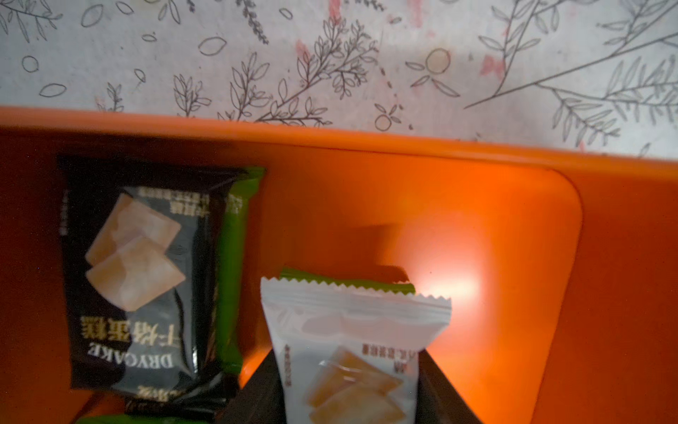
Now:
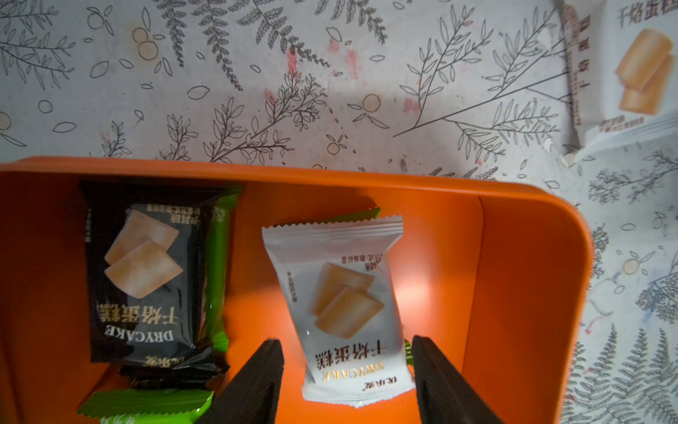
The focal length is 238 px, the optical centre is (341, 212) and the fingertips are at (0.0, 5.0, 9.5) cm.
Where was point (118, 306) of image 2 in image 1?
[103, 319]
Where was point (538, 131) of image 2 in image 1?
[672, 103]
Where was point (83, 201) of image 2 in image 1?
[60, 180]
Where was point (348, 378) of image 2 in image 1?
out of view
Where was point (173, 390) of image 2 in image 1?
[174, 420]
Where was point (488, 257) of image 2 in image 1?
[579, 286]
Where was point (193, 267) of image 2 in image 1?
[200, 273]
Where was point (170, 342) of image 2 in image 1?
[168, 369]
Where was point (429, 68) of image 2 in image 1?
[523, 12]
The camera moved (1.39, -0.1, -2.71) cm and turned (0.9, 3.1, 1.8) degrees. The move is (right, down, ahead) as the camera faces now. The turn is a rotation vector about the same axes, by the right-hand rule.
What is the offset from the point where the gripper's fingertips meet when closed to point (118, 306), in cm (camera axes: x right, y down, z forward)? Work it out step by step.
Same point in image 1: (103, 319)
Lens distortion: small
Without the rotation = (103, 319) rotated by (-0.9, -3.1, -1.8) degrees = (78, 338)
Disparity in x = 78 - 118 = -40 px
Pixels from centre = 78 - 341 = -263 px
Depth = (focal length × move right - pixels from centre × move ahead) / disparity = (238 × 1.39 - (-263) × (-2.71)) / (-40) = (330.82 - 712.73) / (-40) = -381.91 / (-40) = 9.5 cm
Right of the camera ≈ -9.0 cm
Down from the camera ≈ 3.5 cm
From the fingertips = (right, down, depth) - fingertips = (-9.0, 3.5, 9.5) - (0.0, 5.0, 9.5) = (-9.0, -1.5, 0.0) cm
Between the fingers? no
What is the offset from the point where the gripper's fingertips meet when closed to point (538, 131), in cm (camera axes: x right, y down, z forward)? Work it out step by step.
Same point in image 1: (672, 103)
Lens distortion: small
Without the rotation = (672, 103) rotated by (-0.9, -3.1, -1.8) degrees = (632, 105)
Disparity in x = 632 - 538 = 94 px
Pixels from centre = 632 - 341 = 291 px
Depth = (focal length × move right - pixels from centre × move ahead) / disparity = (238 × 1.39 - 291 × (-2.71)) / 94 = (330.82 - (-788.61)) / 94 = 1119.43 / 94 = 11.9 cm
Right of the camera ≈ 9.9 cm
Down from the camera ≈ -3.8 cm
From the fingertips = (right, down, depth) - fingertips = (9.9, -3.8, 11.9) - (0.0, 5.0, 9.5) = (9.9, -8.8, 2.4) cm
Between the fingers? no
